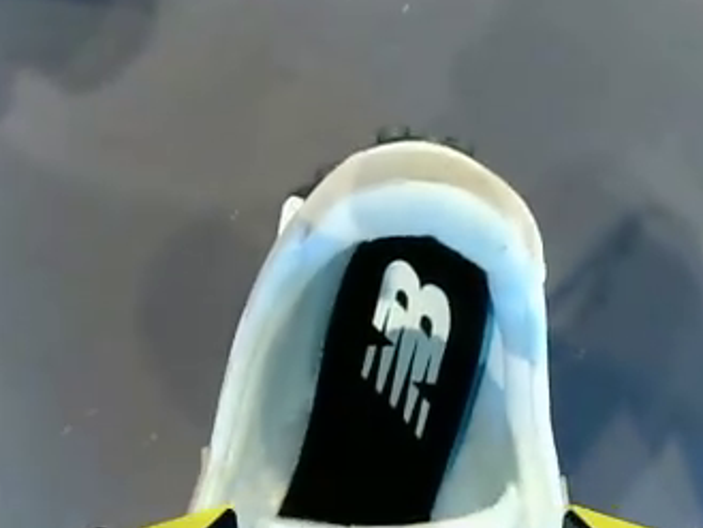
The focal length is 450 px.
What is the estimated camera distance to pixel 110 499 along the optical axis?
0.190 metres

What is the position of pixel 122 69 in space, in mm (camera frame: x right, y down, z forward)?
(-120, -107, 200)

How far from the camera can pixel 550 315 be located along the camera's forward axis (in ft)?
0.657

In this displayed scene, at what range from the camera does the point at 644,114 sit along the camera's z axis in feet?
0.678

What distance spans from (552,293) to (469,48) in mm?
130

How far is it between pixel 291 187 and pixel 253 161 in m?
0.022

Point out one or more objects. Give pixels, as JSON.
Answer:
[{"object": "black insole", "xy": [404, 370]}]

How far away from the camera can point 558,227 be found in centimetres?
20.2

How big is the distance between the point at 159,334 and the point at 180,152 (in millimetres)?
85

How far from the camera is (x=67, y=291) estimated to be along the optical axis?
0.194 metres

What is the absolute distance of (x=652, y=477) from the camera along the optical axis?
0.650 ft

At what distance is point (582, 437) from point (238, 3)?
0.947 ft

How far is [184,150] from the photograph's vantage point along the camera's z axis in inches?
7.81

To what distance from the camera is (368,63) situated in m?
0.203

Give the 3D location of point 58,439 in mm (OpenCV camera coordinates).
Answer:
(-160, 83, 190)
